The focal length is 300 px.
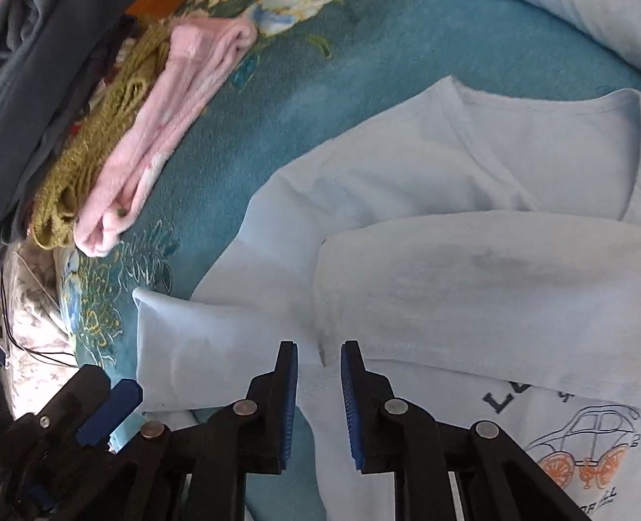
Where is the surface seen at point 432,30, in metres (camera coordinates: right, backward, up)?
(0.083, -0.162, 0.171)

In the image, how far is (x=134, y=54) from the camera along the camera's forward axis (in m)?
0.189

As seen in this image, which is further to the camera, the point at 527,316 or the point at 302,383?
the point at 302,383

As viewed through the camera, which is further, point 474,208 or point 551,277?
point 474,208

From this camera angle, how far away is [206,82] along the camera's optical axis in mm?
249

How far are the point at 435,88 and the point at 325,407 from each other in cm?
19.9

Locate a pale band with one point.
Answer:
[513,279]

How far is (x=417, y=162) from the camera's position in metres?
0.154

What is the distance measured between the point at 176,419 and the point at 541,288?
0.251 meters

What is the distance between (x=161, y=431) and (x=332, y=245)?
121 mm

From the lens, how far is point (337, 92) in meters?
0.184

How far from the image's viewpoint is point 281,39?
22.3 cm

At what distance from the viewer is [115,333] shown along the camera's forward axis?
0.236 m

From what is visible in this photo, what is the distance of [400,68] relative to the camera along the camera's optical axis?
168 mm

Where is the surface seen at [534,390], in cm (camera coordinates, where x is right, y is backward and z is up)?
(10.5, -10.8, -6.2)

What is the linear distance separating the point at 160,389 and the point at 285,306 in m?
0.128

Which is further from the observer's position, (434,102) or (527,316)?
(434,102)

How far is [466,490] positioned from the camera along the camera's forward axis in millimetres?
55
